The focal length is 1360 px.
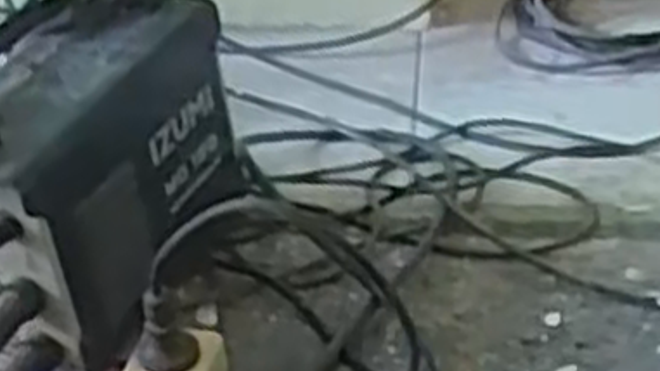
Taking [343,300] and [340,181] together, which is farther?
[340,181]

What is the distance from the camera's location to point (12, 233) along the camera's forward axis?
0.873m

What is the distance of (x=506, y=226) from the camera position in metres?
1.062

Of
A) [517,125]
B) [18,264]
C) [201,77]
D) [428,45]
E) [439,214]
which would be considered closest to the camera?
[18,264]

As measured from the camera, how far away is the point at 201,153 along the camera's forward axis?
3.410 feet

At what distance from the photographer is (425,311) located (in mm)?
997

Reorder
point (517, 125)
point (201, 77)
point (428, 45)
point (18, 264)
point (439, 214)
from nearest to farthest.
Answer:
point (18, 264), point (201, 77), point (439, 214), point (517, 125), point (428, 45)

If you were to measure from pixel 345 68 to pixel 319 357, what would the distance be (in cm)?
42.0

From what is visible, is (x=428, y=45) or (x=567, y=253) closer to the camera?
(x=567, y=253)

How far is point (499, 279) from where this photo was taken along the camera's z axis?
3.358 feet

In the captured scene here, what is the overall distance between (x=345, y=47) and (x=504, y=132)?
20.5cm

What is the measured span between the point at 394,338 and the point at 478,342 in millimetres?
61

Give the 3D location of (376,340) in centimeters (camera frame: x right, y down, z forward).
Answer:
(3.4, 11.1, 96.7)

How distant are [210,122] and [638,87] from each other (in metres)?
0.470

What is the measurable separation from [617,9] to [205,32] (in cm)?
57.0

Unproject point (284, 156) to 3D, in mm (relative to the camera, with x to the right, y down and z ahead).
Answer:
(-38, -24, 1168)

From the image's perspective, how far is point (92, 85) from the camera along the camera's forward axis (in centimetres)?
93.7

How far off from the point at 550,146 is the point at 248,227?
0.291m

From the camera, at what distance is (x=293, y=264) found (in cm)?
103.3

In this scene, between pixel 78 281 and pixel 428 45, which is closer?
pixel 78 281

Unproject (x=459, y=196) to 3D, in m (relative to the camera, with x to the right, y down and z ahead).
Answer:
(0.107, 0.009, 1.112)

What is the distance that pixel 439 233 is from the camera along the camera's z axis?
108.2 centimetres

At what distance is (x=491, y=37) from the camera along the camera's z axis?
4.495 ft
